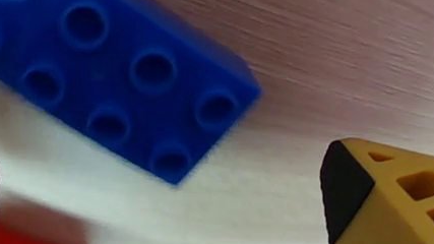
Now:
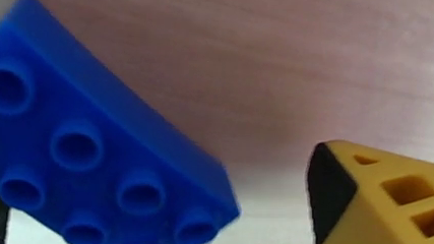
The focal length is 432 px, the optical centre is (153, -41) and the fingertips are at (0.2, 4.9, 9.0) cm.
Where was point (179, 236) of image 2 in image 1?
[200, 114]
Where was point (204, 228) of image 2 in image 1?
[226, 104]
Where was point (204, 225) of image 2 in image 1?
[224, 99]
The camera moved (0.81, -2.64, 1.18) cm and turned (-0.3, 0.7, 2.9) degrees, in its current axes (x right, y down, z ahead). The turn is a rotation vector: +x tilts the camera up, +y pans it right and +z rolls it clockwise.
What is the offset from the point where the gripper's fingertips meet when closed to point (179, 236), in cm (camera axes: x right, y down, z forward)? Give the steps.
Same point in image 1: (200, 114)
Lens distortion: too large to triangulate
Estimated depth ~ 7.3 cm
Right of the camera ~ 0.5 cm
Down from the camera ~ 5.6 cm
Offset = (right, down, depth) - fingertips = (0.5, 5.6, 7.3) - (0.2, 4.9, 9.0) = (0.3, 0.7, -1.7) cm
Is that point where the fingertips would close? yes
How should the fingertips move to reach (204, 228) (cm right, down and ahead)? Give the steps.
Same point in image 1: (226, 104)
Lens distortion: too large to triangulate
Estimated depth ~ 7.5 cm
Right of the camera ~ 1.1 cm
Down from the camera ~ 5.6 cm
Offset = (right, down, depth) - fingertips = (1.1, 5.6, 7.5) - (0.2, 4.9, 9.0) = (0.9, 0.7, -1.5) cm
Is that point where the fingertips would close? yes
